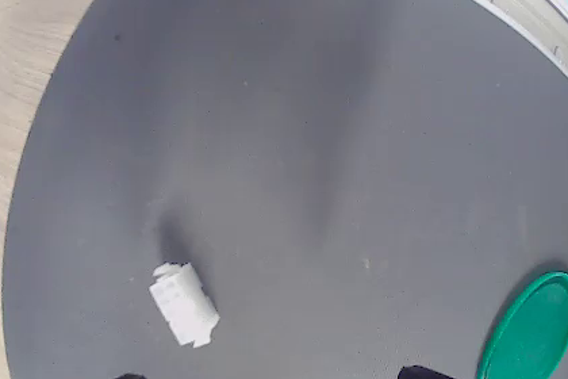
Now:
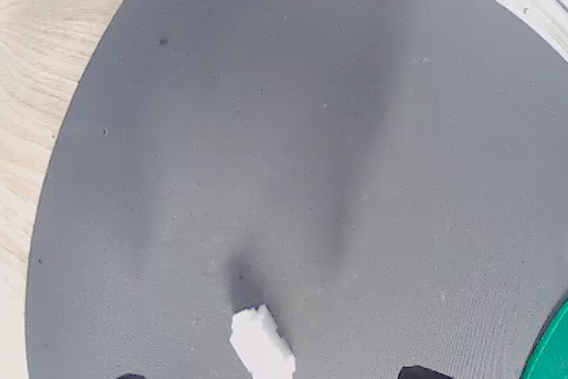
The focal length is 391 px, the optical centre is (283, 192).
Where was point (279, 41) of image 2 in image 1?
[212, 31]
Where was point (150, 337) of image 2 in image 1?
[99, 294]
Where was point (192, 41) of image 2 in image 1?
[141, 36]
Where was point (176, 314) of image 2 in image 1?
[119, 272]
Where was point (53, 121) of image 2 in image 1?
[30, 108]
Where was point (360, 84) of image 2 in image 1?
[281, 64]
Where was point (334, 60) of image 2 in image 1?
[259, 44]
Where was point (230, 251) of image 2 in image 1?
[162, 213]
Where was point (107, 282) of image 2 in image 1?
[66, 244]
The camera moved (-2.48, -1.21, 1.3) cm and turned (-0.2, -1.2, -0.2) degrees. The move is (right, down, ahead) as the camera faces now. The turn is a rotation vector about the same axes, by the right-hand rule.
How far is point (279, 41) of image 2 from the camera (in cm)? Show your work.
Same point in image 1: (212, 31)
Lens distortion: too large to triangulate
Depth by eye ≈ 13.0 cm
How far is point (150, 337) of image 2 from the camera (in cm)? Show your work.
Same point in image 1: (99, 294)
Lens distortion: too large to triangulate
Depth by eye ≈ 12.5 cm
